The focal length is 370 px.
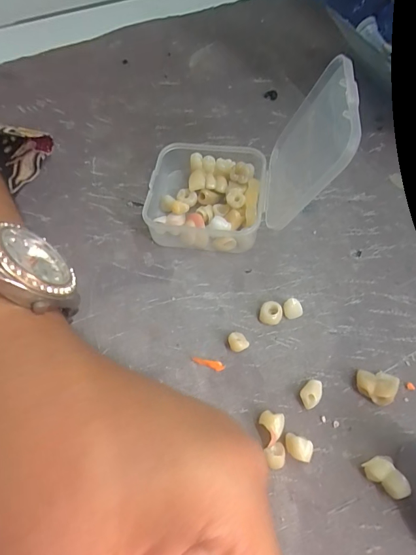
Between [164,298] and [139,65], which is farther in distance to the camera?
[139,65]

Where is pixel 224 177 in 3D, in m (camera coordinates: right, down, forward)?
(0.009, -0.051, 0.188)

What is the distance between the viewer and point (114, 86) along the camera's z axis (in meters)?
0.24

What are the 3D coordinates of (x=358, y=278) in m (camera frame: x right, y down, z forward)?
(0.069, 0.000, 0.168)

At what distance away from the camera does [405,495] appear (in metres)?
0.12

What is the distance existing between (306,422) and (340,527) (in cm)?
3.4

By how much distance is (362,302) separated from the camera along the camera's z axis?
16.2 centimetres

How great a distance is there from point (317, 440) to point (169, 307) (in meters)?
0.08

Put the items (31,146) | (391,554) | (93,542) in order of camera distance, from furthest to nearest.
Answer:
(31,146)
(391,554)
(93,542)

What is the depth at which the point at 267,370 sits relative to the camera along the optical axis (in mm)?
149

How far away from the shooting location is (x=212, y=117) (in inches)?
8.86

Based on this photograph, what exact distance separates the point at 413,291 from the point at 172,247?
0.11 meters

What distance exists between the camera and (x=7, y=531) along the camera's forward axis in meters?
0.07

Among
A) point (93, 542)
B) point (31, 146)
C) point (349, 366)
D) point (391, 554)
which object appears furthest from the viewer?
point (31, 146)

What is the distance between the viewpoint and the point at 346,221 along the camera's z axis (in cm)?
18.3

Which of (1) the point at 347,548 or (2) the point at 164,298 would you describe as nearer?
(1) the point at 347,548

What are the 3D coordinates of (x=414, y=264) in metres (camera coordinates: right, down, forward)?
(0.095, -0.006, 0.169)

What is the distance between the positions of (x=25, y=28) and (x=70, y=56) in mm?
74

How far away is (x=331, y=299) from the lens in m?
0.16

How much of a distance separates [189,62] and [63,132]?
101 mm

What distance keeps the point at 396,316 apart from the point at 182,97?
182 millimetres

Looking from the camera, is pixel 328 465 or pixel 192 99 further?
pixel 192 99

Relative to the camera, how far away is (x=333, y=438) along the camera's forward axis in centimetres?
13.6
